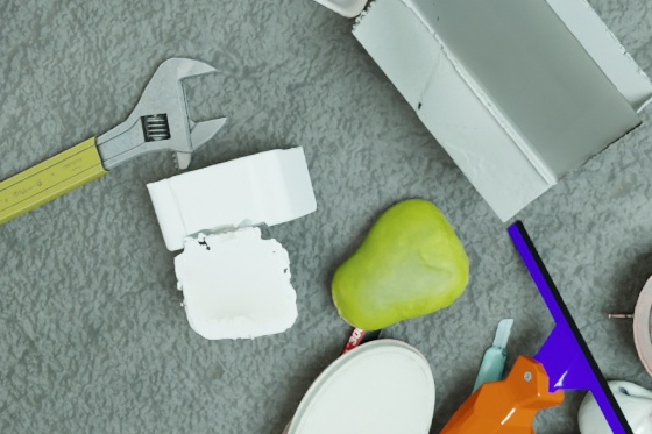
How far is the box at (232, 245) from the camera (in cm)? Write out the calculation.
Endpoints: (223, 162), (269, 335)
Real size ≈ 13.6 cm
Size in the image = sqrt((269 - 223)^2 + (335 - 162)^2) = 179 px
Focal length ≈ 1070 px
Distance = focal length * real size / size in the image = 1070 * 13.6 / 179 = 81.3 cm
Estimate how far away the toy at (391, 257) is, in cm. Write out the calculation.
Endpoints: (334, 306), (457, 234)
Real size ≈ 10.9 cm
Size in the image = sqrt((457 - 334)^2 + (306 - 234)^2) = 143 px
Distance = focal length * real size / size in the image = 1070 * 10.9 / 143 = 81.6 cm
